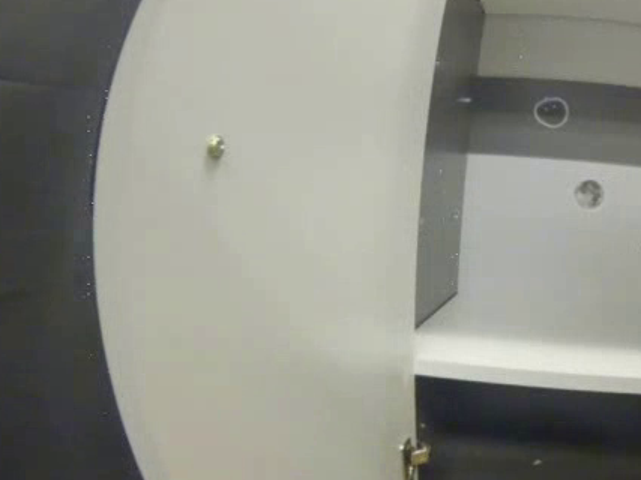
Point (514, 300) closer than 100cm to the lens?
Yes
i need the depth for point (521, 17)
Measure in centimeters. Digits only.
53.8
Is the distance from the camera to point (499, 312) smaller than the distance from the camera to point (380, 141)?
No
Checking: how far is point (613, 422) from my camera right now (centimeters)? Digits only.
46.9
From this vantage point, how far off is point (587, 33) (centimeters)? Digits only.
49.9
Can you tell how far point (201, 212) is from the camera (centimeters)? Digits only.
15.3
